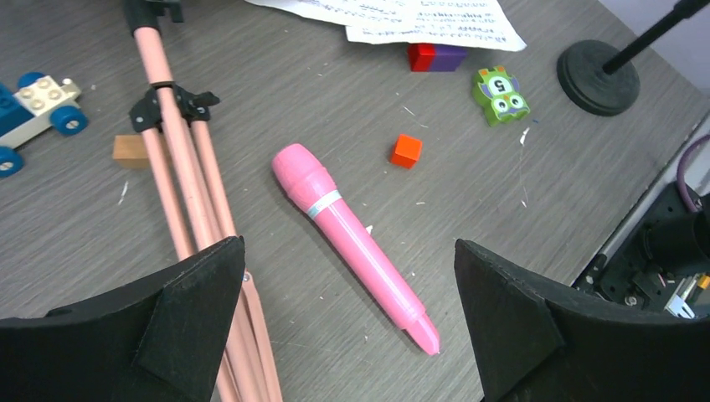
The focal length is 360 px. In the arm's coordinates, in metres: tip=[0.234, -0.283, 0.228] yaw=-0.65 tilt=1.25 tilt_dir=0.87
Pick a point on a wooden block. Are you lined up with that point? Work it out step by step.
Wooden block: pixel (129, 146)
Spot straight below the gripper: (315, 301)
Error right in the image ≈ -0.180 m
Error up in the image ≈ 0.132 m
Image right, in the arm's axes = (cos(yaw), sin(yaw)) = (cos(-0.65), sin(-0.65)) = (0.796, -0.605)
Image up, in the arm's axes = (-sin(yaw), cos(yaw)) = (0.605, 0.796)
Move = error right · image right + error up · image up = -0.180 · (0.796, -0.605) + 0.132 · (0.605, 0.796) = (-0.063, 0.214) m
Target = tip + move = (0.234, -0.283) + (-0.063, 0.214) = (0.171, -0.069) m
Length of the move = √((-0.063)² + 0.214²) = 0.223 m
Lined up (within 0.02 m)? 0.223 ≥ 0.02, so no
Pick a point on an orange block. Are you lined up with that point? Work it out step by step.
Orange block: pixel (408, 146)
Spot straight below the gripper: (315, 301)
Error right in the image ≈ 0.088 m
Error up in the image ≈ 0.156 m
Image right, in the arm's axes = (cos(yaw), sin(yaw)) = (cos(-0.65), sin(-0.65)) = (0.796, -0.605)
Image up, in the arm's axes = (-sin(yaw), cos(yaw)) = (0.605, 0.796)
Move = error right · image right + error up · image up = 0.088 · (0.796, -0.605) + 0.156 · (0.605, 0.796) = (0.164, 0.071) m
Target = tip + move = (0.234, -0.283) + (0.164, 0.071) = (0.398, -0.212) m
Length of the move = √(0.164² + 0.071²) = 0.179 m
Lined up (within 0.02 m)? 0.179 ≥ 0.02, so no
